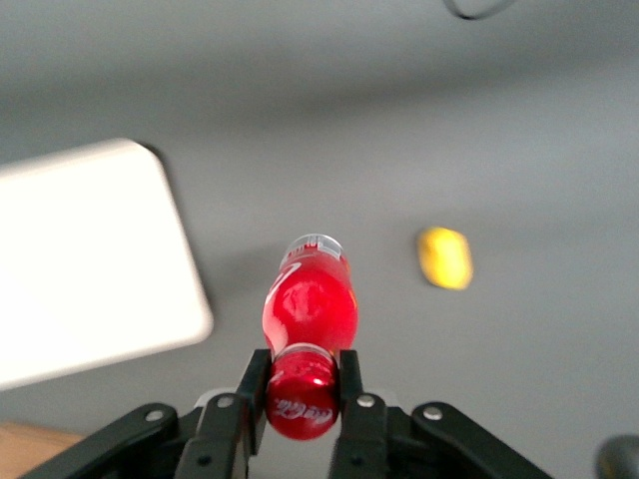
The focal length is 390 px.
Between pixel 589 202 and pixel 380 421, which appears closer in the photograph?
pixel 380 421

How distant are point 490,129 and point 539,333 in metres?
0.30

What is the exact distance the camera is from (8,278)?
0.48 metres

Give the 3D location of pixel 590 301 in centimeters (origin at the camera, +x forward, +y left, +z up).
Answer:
(54.3, -38.0, -8.8)

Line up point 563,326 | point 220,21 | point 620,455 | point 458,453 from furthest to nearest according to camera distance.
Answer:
point 620,455 > point 563,326 > point 220,21 > point 458,453

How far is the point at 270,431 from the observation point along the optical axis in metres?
0.56

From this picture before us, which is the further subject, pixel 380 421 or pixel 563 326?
pixel 563 326

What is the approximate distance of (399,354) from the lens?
1.778 ft

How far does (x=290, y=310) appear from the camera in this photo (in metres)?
0.18

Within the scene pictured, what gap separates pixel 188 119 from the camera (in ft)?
1.50

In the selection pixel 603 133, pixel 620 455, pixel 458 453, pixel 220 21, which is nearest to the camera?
pixel 458 453

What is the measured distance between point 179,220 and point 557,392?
1.961 ft

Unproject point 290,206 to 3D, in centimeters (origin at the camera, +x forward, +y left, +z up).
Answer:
(48.7, 4.3, 4.3)

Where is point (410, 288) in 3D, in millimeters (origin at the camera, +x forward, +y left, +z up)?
(522, -118, -66)

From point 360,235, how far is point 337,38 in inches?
9.38

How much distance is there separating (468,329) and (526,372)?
119mm

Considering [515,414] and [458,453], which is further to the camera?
[515,414]

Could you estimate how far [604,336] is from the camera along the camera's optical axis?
557mm

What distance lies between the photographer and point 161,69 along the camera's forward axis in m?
0.44

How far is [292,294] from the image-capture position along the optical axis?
0.595 ft

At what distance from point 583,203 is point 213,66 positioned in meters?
0.51

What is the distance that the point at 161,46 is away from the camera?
438mm

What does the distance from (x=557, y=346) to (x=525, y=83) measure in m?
0.37
